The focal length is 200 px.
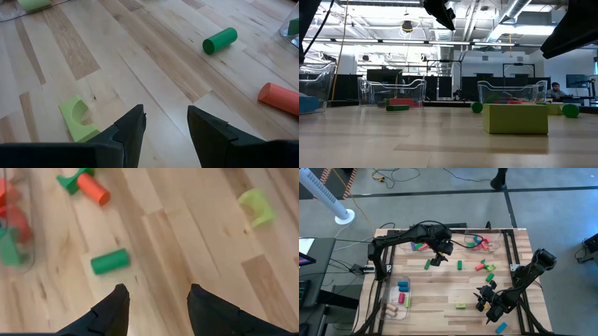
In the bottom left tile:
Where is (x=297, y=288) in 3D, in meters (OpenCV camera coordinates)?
(0.253, 0.063, 0.345)

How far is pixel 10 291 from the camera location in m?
0.331

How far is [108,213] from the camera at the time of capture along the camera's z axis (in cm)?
37.0

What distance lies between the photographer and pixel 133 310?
0.330m

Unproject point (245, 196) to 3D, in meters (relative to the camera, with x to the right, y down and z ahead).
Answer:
(0.167, -0.097, 0.355)

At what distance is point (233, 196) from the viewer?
1.256 feet

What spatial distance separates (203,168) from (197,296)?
36.6 cm

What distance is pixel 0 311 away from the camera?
1.059ft

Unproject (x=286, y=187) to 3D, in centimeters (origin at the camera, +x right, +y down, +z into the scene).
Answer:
(25.8, -12.3, 38.9)

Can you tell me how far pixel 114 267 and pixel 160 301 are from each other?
0.098 metres

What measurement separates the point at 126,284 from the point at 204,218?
0.616 ft

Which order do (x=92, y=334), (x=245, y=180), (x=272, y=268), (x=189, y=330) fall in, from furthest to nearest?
(x=245, y=180), (x=272, y=268), (x=189, y=330), (x=92, y=334)

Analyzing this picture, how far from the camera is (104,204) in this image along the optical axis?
372mm

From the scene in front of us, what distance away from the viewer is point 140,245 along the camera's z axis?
357 millimetres

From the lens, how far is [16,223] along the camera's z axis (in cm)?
33.3

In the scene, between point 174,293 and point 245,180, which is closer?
point 174,293

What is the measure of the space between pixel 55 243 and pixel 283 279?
1.344 feet

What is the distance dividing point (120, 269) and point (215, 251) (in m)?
0.173

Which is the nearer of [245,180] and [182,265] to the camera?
[182,265]

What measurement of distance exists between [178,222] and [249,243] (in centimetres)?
13.1

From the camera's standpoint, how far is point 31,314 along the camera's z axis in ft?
1.061

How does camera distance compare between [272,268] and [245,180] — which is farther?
[245,180]

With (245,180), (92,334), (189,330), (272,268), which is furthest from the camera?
(245,180)
